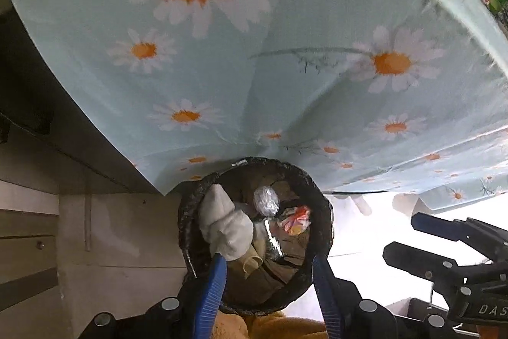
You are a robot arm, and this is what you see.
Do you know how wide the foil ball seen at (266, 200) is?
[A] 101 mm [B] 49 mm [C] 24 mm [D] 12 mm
[B] 49 mm
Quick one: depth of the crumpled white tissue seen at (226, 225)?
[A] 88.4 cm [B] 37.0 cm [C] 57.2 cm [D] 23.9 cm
[B] 37.0 cm
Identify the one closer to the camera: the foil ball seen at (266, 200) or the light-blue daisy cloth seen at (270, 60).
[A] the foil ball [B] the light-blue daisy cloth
[B] the light-blue daisy cloth
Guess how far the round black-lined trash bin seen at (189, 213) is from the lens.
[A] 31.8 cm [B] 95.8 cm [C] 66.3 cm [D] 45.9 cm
[A] 31.8 cm
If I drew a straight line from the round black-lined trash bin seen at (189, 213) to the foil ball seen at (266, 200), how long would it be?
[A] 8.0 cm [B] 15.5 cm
[B] 15.5 cm
